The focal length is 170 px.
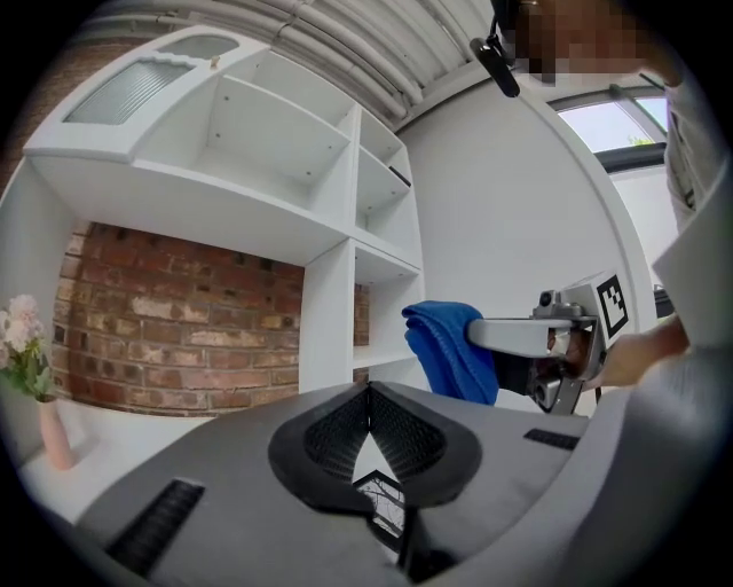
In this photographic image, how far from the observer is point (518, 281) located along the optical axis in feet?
1.875

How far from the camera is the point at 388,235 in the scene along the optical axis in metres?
0.644

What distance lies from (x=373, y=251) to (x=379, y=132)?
25.21 inches

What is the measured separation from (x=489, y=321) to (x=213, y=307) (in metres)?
0.585

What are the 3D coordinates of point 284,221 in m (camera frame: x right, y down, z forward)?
(-0.151, -0.130, 0.288)

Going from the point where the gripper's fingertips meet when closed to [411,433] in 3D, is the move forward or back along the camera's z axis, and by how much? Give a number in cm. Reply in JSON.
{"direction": "back", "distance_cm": 4.5}

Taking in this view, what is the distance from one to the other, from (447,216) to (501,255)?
0.357 meters

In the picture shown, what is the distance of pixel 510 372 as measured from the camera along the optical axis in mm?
143

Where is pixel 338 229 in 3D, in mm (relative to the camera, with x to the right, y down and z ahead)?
(-55, -123, 326)

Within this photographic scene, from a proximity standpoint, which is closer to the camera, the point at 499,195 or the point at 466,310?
the point at 466,310

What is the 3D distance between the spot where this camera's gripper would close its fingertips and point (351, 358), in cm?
20.7

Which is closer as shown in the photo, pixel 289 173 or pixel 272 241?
pixel 272 241

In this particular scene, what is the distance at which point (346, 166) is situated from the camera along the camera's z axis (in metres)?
0.386

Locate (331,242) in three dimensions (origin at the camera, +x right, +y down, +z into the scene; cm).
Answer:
(-7.7, -11.1, 37.0)

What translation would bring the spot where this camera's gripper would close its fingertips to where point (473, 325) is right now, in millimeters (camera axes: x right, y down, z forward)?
(91, -23, 33)

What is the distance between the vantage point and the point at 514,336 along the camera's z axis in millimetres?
118

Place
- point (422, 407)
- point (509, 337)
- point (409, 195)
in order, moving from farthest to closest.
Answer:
point (409, 195) > point (509, 337) > point (422, 407)

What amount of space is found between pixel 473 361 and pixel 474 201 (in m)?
0.912

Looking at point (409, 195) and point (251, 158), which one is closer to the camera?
point (251, 158)

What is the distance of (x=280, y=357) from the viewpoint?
1.608 ft

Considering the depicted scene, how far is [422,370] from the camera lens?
45.9 centimetres

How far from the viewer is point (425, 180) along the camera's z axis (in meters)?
0.964

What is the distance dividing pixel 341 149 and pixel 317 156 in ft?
0.265

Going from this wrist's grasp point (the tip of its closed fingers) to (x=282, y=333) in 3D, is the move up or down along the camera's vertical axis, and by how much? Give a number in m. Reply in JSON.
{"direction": "down", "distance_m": 0.076}

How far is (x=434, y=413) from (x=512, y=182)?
1.025 m

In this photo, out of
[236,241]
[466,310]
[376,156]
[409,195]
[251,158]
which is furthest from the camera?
[376,156]

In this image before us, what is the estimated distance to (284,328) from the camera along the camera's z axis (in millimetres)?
516
